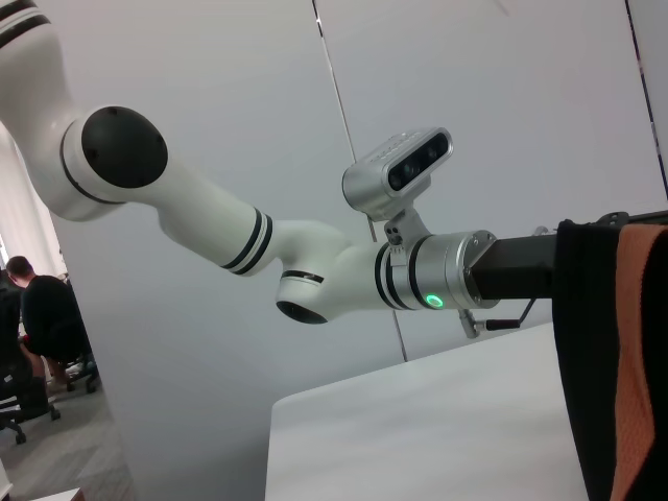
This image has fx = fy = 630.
Q: How far is the table near [418, 428] away from pixel [140, 312]? Tell me briefly.
A: Roughly 39.5 cm in a straight line.
